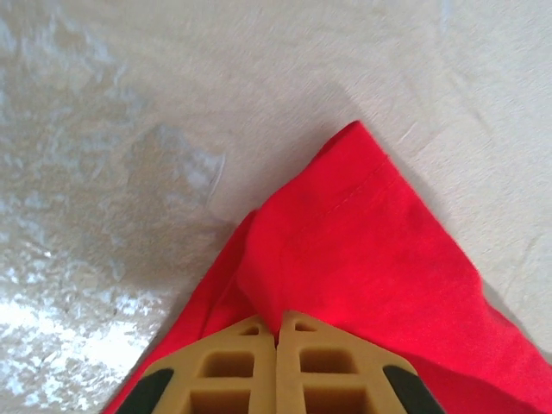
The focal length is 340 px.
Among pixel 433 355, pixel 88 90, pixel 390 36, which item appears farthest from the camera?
pixel 433 355

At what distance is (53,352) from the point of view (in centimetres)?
9.5

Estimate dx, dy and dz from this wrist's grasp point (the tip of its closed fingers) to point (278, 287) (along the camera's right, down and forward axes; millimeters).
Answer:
(1, -10, 5)

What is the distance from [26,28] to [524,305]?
0.721 feet

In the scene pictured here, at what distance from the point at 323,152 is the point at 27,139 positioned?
0.081 meters

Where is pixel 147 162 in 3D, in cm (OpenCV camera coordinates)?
(-3.5, -1.2, 9.3)

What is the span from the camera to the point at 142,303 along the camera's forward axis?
10.1 cm

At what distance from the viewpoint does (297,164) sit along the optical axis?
0.354 ft

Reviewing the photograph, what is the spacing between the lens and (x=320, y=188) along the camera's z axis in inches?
4.30

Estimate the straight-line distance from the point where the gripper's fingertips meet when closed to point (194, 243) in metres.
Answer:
0.034

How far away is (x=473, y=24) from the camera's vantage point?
119mm

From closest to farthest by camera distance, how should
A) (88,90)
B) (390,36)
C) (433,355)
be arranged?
(88,90) < (390,36) < (433,355)

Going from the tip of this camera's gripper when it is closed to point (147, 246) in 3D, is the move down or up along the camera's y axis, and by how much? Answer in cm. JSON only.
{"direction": "up", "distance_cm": 2.2}

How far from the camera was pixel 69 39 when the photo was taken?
0.267 feet

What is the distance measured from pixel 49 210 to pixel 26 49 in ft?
0.129

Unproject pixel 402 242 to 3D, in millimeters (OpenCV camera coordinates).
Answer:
(48, 14, 123)

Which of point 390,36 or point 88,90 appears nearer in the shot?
point 88,90

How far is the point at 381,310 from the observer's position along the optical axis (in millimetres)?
127

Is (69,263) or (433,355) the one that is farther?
(433,355)

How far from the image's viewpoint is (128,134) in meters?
0.090

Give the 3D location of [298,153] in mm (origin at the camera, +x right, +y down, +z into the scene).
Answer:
(8, -16, 107)

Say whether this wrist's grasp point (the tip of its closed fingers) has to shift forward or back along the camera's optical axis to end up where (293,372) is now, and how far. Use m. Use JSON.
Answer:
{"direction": "back", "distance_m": 0.032}

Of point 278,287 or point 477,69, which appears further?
point 477,69

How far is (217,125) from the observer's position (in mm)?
97

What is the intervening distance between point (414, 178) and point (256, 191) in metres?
0.061

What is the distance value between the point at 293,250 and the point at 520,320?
0.134 m

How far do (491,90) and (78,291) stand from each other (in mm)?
158
